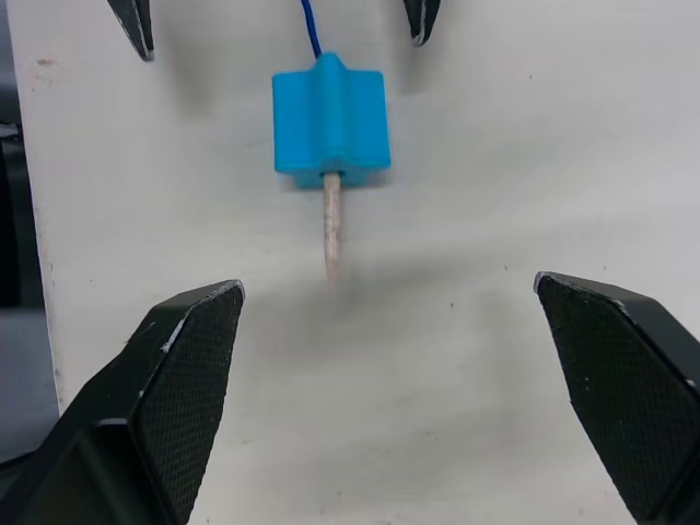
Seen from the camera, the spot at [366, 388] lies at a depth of 4.9 inches.
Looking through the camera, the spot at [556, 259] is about 5.2 inches away.
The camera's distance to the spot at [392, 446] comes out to 4.9 inches.
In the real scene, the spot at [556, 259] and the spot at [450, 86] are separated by 2.6 inches, point to point.
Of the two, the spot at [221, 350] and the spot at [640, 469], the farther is the spot at [221, 350].
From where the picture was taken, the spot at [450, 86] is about 5.5 inches away.
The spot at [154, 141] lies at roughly 5.2 inches from the camera.
